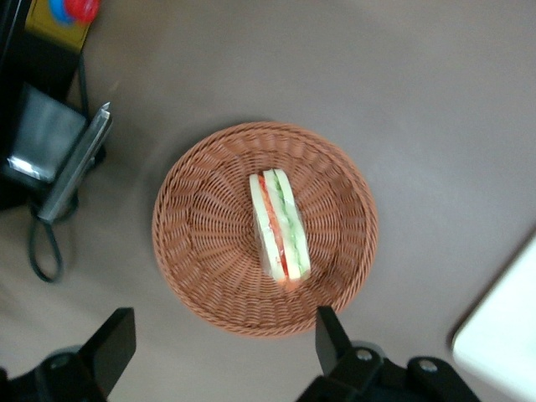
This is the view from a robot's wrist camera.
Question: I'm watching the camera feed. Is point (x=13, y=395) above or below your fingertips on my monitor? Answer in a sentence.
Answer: Point (x=13, y=395) appears below the fingertips in the shot.

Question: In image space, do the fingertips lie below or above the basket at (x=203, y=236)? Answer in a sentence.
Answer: In the picture, the fingertips are below the basket at (x=203, y=236).

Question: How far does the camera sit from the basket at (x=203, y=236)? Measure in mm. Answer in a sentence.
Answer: The estimated depth of the basket from the camera is 464 mm.

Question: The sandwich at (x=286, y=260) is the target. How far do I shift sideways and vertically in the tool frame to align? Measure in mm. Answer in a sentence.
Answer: Aligning the claw with the sandwich at (x=286, y=260) in the end effector's frame takes 30 mm to the right and 40 mm down.

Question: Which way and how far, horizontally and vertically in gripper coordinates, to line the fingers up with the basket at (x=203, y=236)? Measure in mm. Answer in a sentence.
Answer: The in-plane displacement from the gripper axis to the basket at (x=203, y=236) amounts to 81 mm to the left and 42 mm down.

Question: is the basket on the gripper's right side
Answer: no

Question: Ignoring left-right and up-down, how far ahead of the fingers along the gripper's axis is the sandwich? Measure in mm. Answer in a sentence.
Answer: In the pointing direction, the distance still to close between the jaws and the sandwich is 190 mm.

